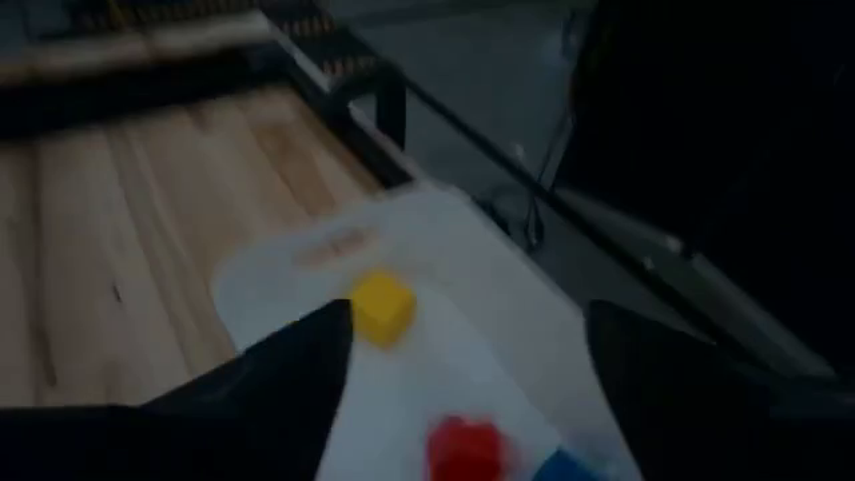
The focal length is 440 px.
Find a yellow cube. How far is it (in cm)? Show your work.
Pixel: (381, 295)
Endpoints: (354, 287), (406, 328)
Apparent span = sqrt((406 - 354)^2 + (328 - 287)^2) = 66 px
Physical span: about 4.0 cm
Depth = focal length * physical span / apparent span = 440 * 4.0 / 66 = 26.7 cm
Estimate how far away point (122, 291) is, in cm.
27.5
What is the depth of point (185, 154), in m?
0.372
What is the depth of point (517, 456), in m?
0.224
